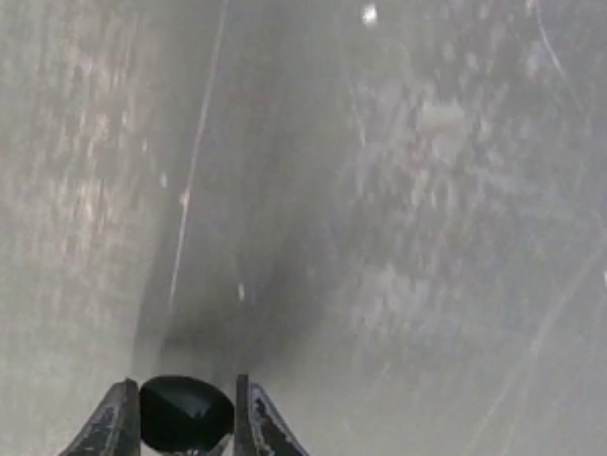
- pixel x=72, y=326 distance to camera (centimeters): 15
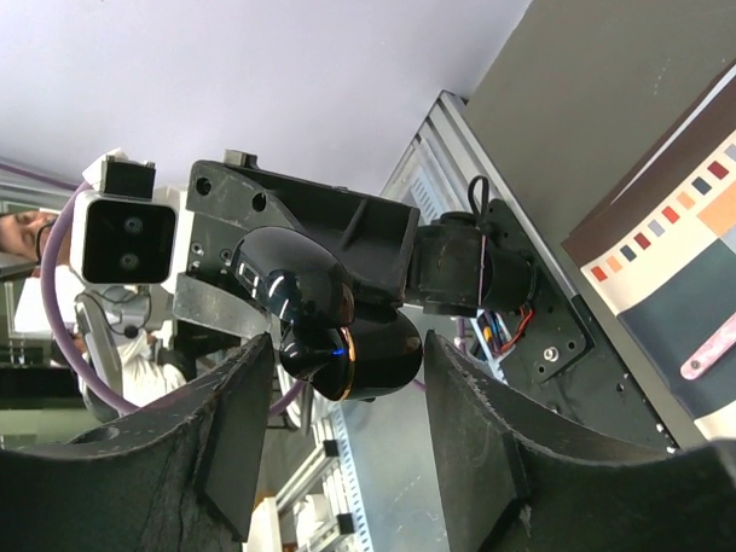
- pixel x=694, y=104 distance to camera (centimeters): 36
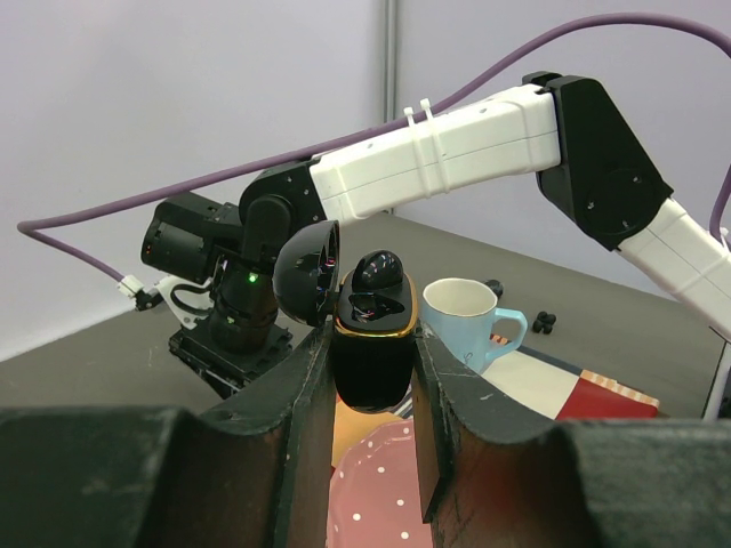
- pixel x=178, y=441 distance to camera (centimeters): 4
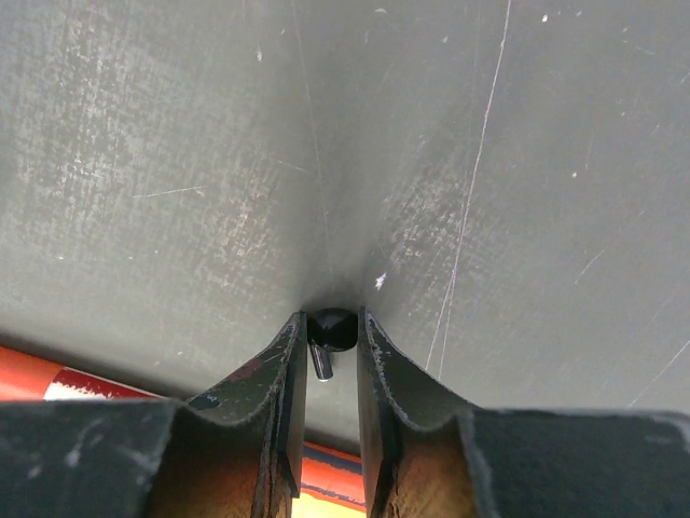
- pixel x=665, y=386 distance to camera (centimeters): 17
